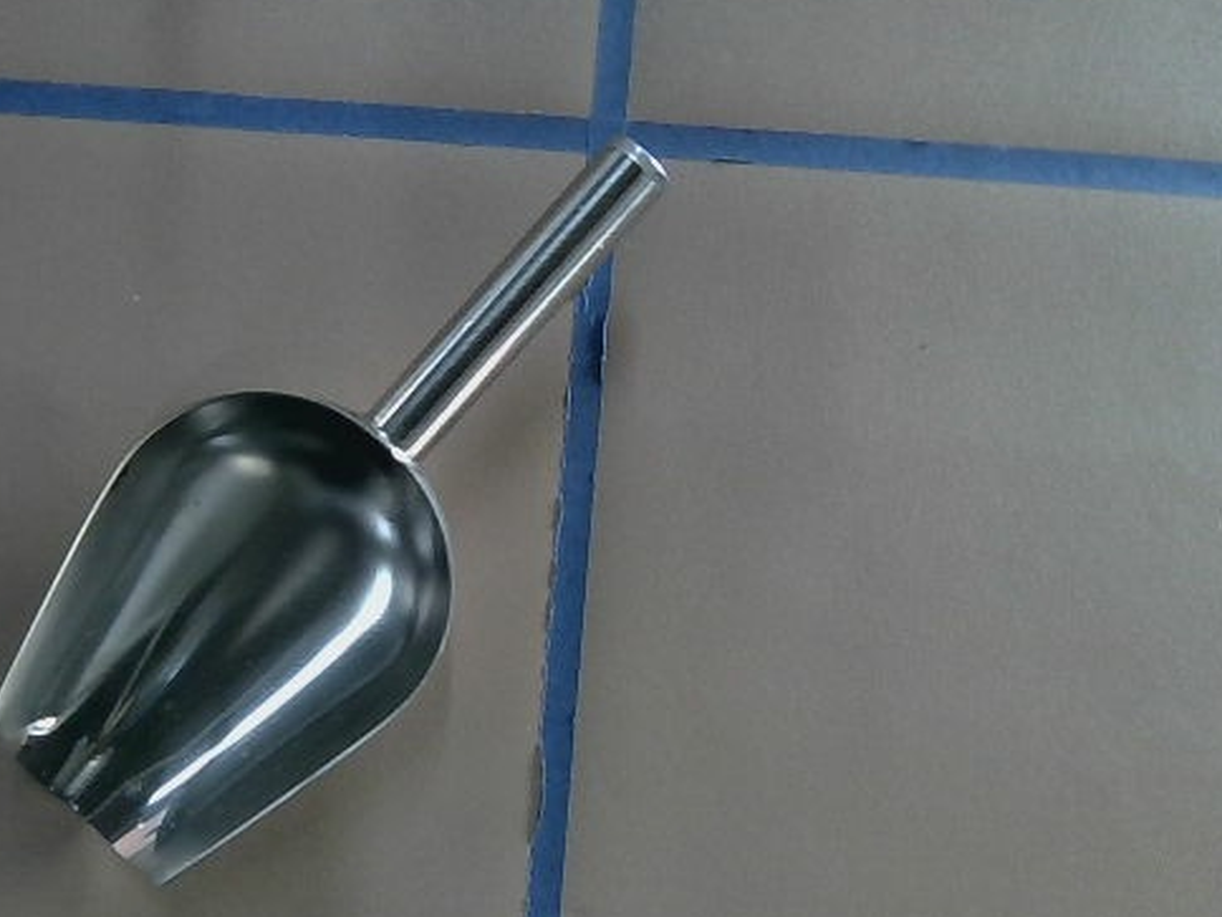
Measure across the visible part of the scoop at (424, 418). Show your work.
Real size ~ 23.4 cm
Opposite edges: (54, 790), (662, 181)
Size in the image = sqrt((662 - 54)**2 + (790 - 181)**2) = 861 px
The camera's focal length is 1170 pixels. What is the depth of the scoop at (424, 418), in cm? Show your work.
Depth = focal length * real size / size in the image = 1170 * 23.4 / 861 = 31.8 cm
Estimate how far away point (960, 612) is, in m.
0.337
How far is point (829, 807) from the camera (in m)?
0.339
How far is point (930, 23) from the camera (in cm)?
33.5
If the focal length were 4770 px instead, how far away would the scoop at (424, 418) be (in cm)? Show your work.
Depth = focal length * real size / size in the image = 4770 * 23.4 / 861 = 129.6 cm
